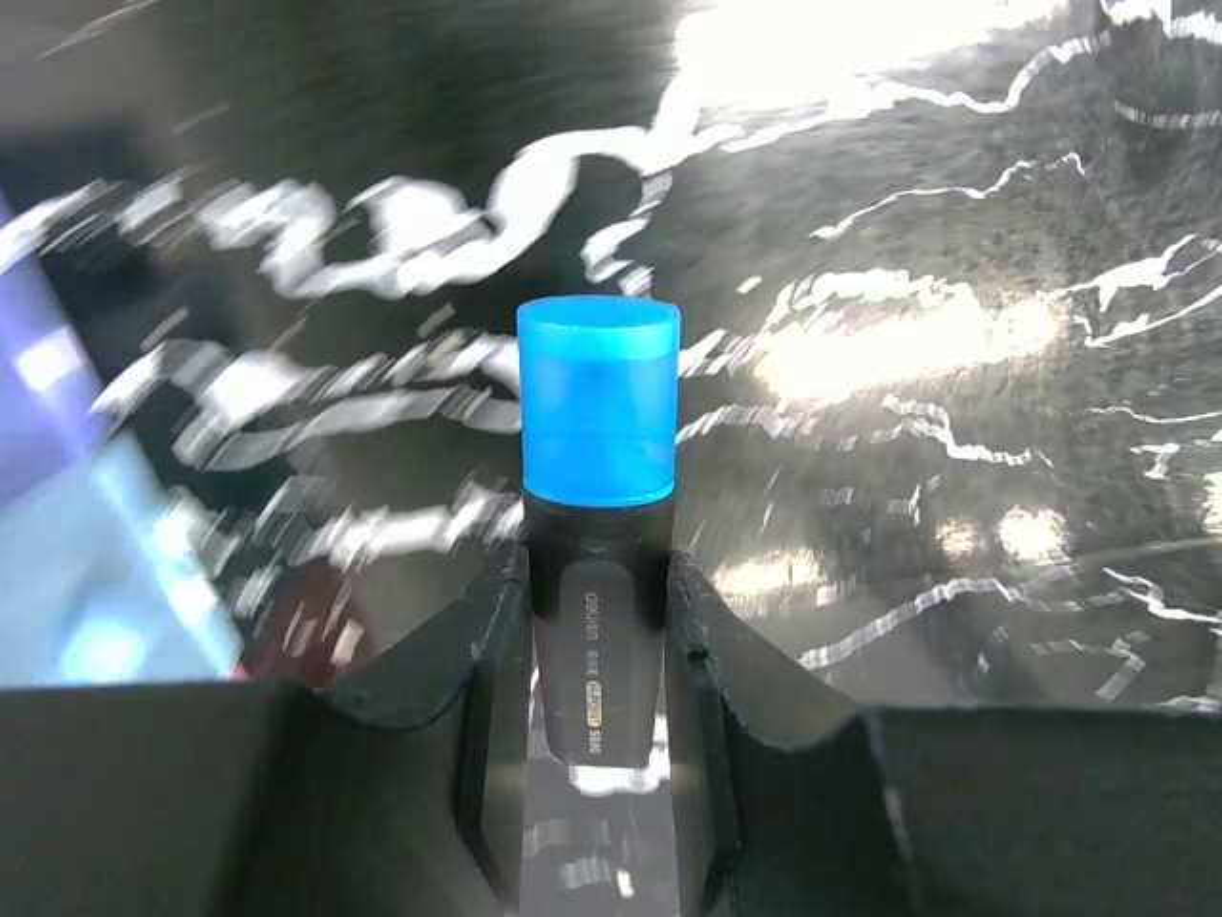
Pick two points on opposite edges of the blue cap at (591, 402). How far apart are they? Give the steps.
True size ~ 2.6 cm
Endpoints: (522, 402), (676, 402)
Size in pixels = 676 - 522 = 154 px
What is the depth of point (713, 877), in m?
0.07
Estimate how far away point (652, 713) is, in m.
0.16
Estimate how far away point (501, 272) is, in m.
0.17
